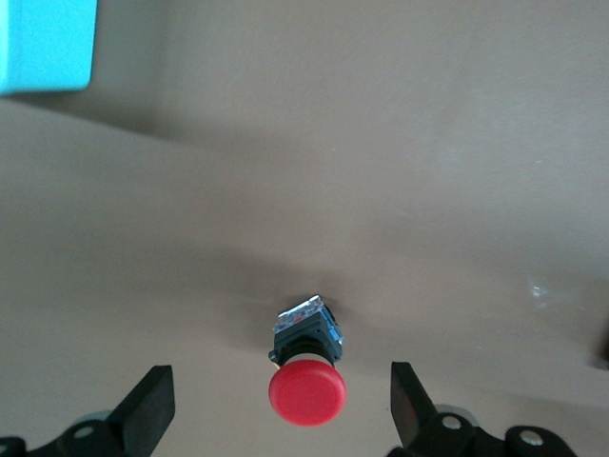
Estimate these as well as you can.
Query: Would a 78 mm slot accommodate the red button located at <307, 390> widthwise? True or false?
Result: true
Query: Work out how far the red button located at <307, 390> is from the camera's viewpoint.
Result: about 185 mm
